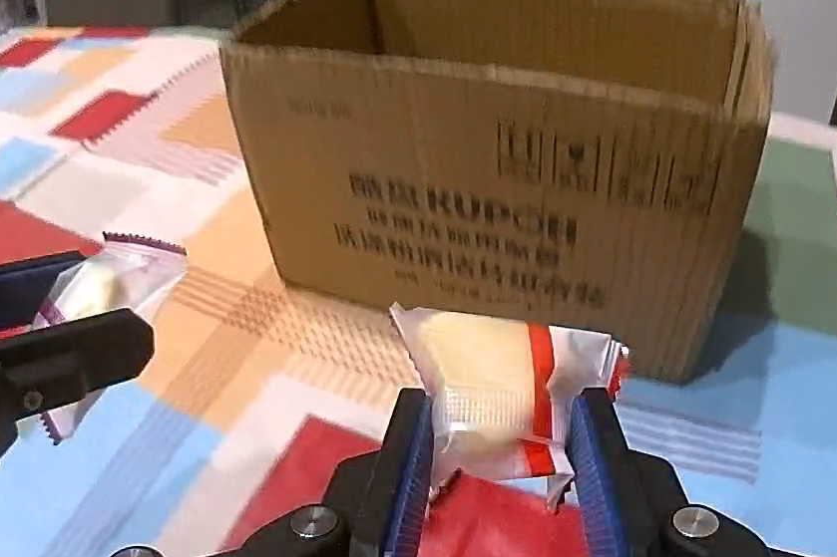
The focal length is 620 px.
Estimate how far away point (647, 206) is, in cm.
22.4
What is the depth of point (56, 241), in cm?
37.8
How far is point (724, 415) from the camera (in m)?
0.28
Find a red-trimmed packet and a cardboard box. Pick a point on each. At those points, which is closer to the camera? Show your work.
Red-trimmed packet: at (501, 383), depth ≈ 11.6 cm
Cardboard box: at (512, 140), depth ≈ 22.5 cm
Compare the depths: 11.6 < 22.5
Answer: red-trimmed packet
